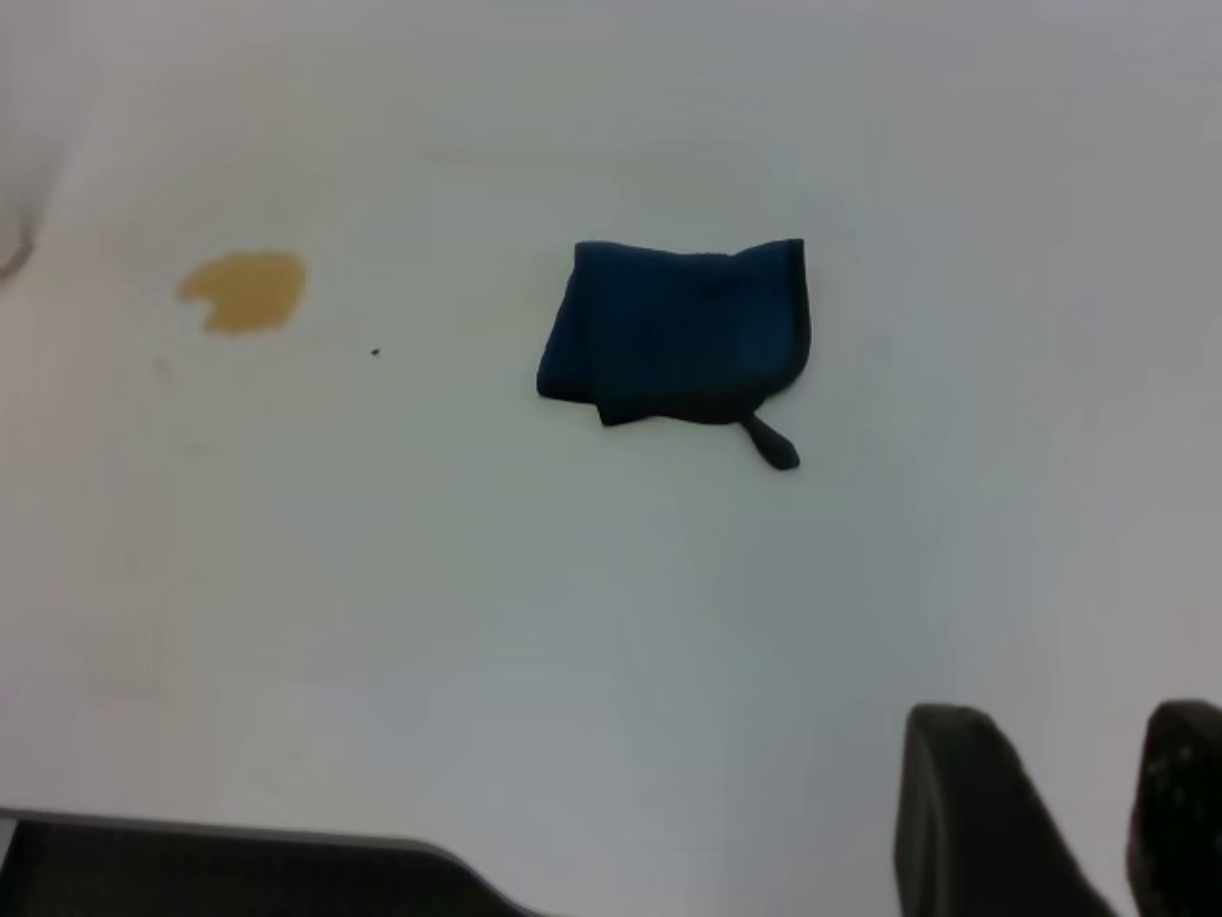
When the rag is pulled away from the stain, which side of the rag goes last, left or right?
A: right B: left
B
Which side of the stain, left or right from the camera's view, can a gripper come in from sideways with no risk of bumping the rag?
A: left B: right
A
